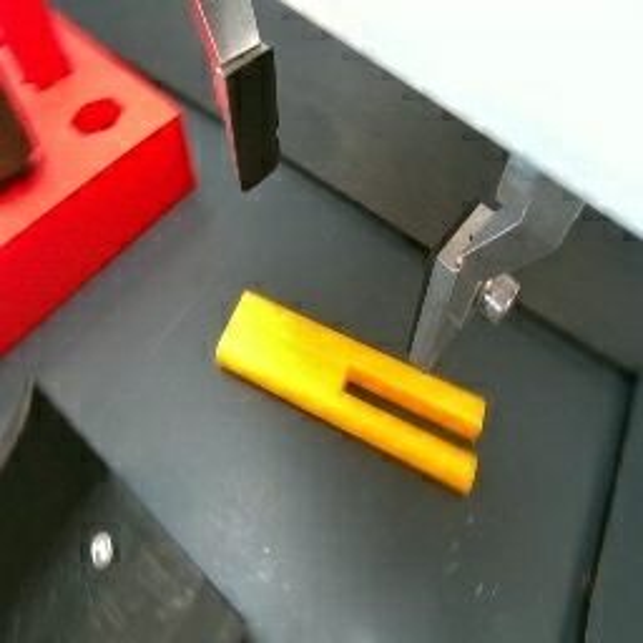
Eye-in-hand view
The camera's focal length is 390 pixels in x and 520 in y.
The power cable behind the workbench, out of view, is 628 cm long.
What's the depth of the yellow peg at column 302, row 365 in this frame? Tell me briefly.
Roughly 22.4 centimetres from the viewpoint.
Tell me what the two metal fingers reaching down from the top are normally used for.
Gripping and picking up objects
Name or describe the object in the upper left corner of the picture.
A red block with a hole
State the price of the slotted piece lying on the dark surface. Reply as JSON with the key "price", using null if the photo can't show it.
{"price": null}
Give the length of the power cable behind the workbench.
628 cm
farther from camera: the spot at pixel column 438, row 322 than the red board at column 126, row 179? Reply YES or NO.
NO
